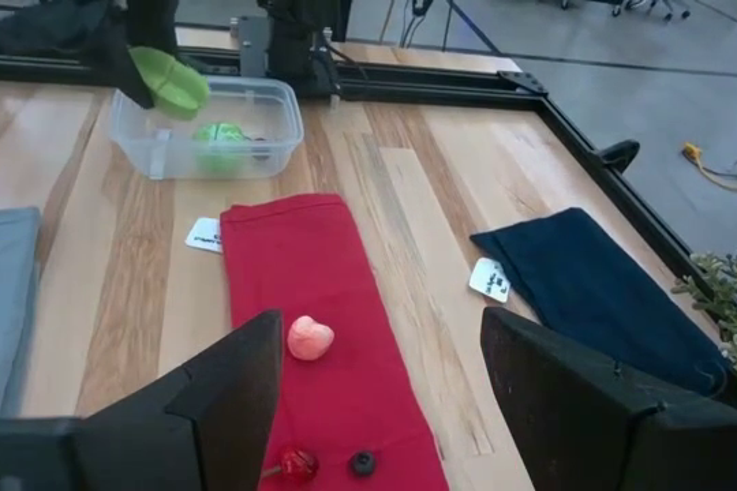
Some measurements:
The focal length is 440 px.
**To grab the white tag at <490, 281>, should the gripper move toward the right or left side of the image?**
right

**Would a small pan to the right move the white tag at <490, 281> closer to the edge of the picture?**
no

